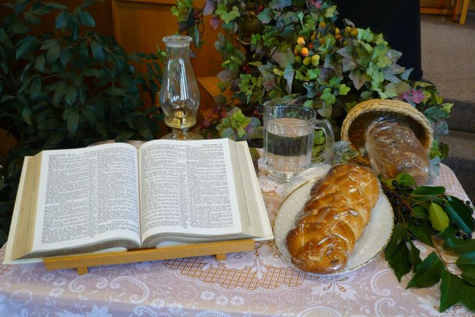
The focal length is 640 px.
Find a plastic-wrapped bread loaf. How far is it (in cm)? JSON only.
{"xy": [333, 218], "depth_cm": 137.8}
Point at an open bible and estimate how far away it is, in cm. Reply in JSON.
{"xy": [135, 197], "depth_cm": 142.7}
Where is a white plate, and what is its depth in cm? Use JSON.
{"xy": [361, 246], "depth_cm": 140.0}
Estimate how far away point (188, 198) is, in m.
1.425
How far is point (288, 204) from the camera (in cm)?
152.7
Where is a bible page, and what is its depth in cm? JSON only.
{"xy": [88, 197], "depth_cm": 141.1}
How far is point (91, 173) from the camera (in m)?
1.465
